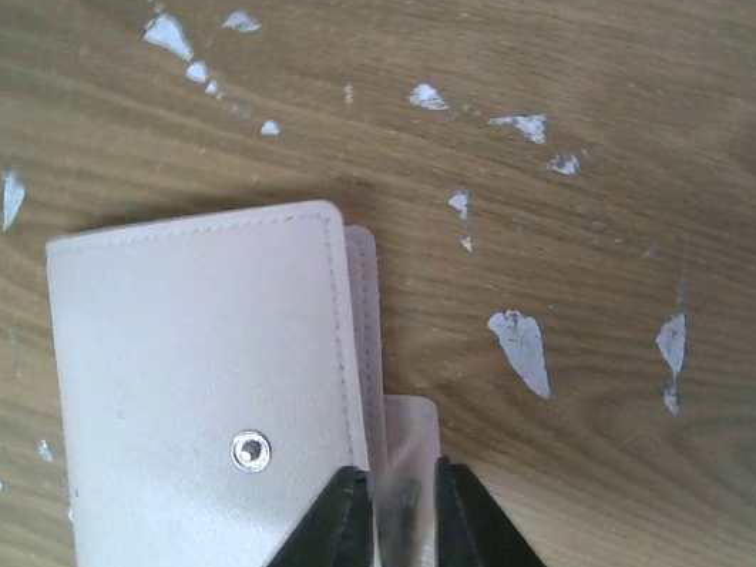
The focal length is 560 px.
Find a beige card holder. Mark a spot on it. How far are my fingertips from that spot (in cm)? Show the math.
Where the fingertips would meet: at (403, 497), depth ≈ 9.6 cm
Beige card holder: at (207, 331), depth ≈ 12.3 cm
Forward = object depth − fingertip depth = 12.3 − 9.6 = 2.7 cm
Right of the fingertips ≈ -4.3 cm
Down from the fingertips ≈ -2.7 cm
Distance = √(forward² + right² + down²) = √(2.7² + (-4.3)² + (-2.7)²) = 5.8 cm
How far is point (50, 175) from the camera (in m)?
0.142
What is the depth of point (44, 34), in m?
0.140
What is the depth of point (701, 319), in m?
0.127
